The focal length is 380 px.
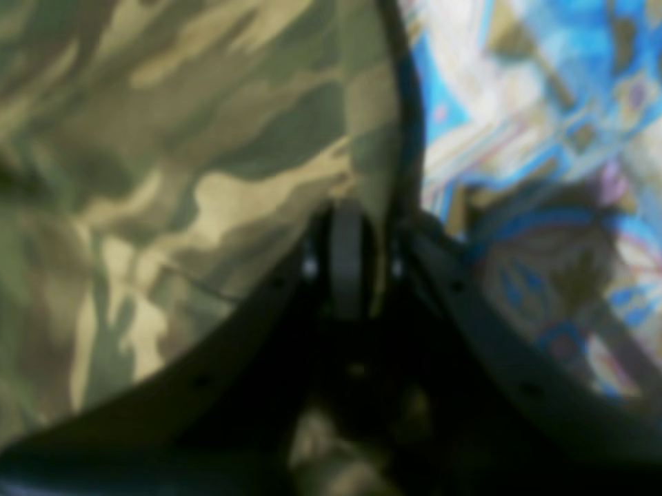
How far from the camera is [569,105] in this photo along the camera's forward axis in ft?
0.35

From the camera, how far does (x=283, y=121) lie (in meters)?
0.12

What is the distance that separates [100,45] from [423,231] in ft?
0.38

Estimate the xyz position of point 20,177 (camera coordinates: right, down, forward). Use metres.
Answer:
(-0.104, -0.024, 0.137)

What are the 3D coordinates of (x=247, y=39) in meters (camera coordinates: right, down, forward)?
(-0.024, -0.062, 0.114)

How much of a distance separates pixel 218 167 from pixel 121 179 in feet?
0.11

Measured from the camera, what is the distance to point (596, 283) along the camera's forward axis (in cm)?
11.3

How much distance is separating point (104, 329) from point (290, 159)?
3.57 inches

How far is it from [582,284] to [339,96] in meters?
0.10

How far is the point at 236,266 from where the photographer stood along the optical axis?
12.5 cm

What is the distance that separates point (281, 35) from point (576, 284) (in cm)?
11.9

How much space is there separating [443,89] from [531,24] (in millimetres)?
31

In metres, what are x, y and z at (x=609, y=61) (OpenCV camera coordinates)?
(0.081, -0.054, 0.102)

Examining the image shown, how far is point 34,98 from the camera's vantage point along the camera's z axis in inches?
5.20

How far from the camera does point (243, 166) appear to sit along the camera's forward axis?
0.397 feet

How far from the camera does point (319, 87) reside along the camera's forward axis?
0.11m

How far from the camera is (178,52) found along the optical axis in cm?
11.9

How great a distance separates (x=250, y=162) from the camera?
0.12 m
